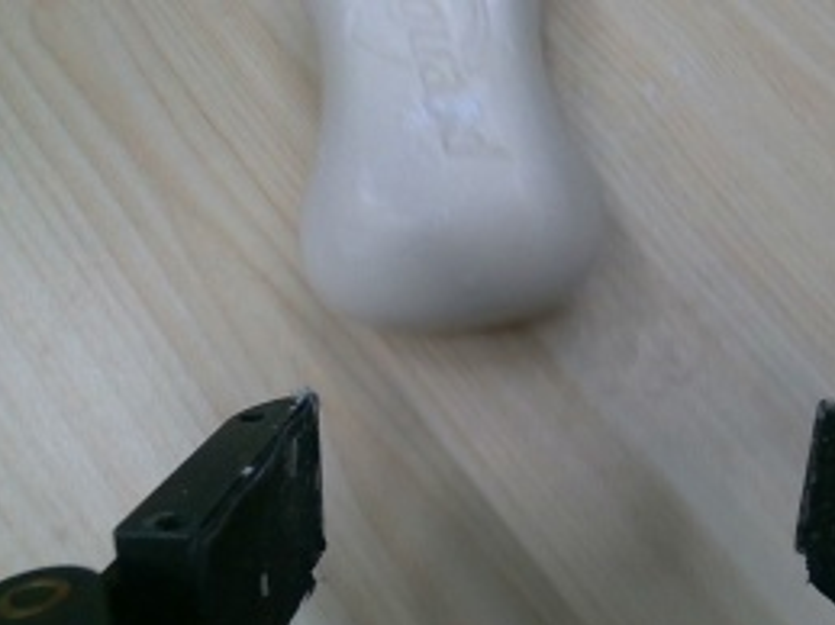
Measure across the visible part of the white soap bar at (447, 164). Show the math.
Actual span ~ 4.4 cm
Edge pixels: (317, 164), (585, 164)
Span in pixels = 585 - 317 = 268 px
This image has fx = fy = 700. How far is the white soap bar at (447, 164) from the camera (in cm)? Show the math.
Distance from the camera = focal length * actual span / span in pixels = 700 * 4.4 / 268 = 11.5 cm
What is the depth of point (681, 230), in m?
0.140
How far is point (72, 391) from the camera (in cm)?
13.1
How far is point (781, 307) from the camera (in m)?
0.139
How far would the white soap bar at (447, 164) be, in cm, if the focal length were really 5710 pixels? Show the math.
Distance from the camera = focal length * actual span / span in pixels = 5710 * 4.4 / 268 = 93.7 cm
